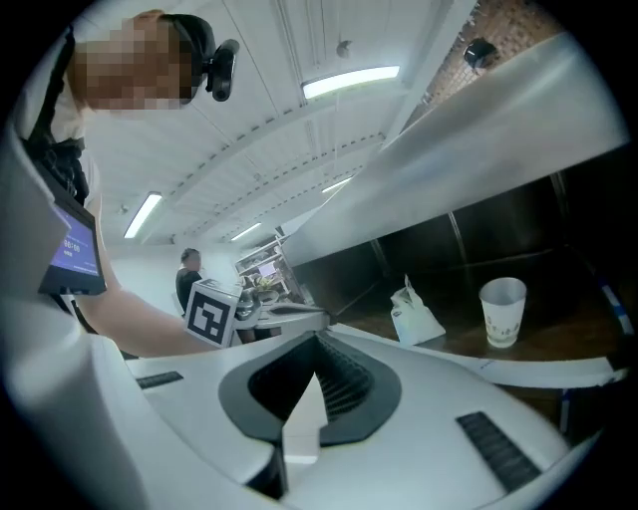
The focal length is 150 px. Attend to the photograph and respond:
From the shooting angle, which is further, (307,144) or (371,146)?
(371,146)

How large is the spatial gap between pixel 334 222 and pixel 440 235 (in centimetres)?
43.6

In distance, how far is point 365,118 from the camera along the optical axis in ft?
7.006

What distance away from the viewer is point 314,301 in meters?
0.503

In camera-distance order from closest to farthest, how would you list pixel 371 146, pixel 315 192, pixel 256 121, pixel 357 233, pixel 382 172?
pixel 382 172
pixel 357 233
pixel 256 121
pixel 371 146
pixel 315 192

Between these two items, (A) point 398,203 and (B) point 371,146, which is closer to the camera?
(A) point 398,203

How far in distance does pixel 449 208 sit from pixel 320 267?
0.458 meters

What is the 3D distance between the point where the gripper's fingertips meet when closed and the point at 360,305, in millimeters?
469

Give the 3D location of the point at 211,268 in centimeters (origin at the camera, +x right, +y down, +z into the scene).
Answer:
(-290.0, 40.1, 365.5)

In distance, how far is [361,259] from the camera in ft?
2.100

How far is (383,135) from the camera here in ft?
9.084

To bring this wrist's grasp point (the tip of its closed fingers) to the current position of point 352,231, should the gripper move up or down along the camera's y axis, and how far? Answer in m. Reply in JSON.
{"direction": "up", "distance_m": 0.084}

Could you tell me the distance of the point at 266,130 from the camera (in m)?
1.670

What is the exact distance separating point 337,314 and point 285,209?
4.099 m

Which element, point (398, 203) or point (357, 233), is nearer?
point (398, 203)

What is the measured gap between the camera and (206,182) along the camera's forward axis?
83.14 inches

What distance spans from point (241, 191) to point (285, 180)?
0.990m

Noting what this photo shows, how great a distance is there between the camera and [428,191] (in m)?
0.110

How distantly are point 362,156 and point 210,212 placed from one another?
3983 mm

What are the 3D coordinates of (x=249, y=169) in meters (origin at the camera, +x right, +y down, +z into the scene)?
(-1.234, -1.543, 2.418)

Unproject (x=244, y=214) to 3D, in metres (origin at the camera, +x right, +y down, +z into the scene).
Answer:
(-1.945, -1.058, 3.757)

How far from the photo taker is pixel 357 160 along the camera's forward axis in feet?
11.621

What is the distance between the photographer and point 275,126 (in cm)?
164.9

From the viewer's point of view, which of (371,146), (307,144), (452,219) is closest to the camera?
(452,219)

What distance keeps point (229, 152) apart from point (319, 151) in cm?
178.5

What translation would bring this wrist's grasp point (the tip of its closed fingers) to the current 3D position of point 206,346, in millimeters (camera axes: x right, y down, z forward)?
(-122, 55, 30)

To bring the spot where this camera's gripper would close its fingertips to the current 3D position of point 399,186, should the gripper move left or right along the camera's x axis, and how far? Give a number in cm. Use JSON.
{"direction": "right", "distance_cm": 8.8}
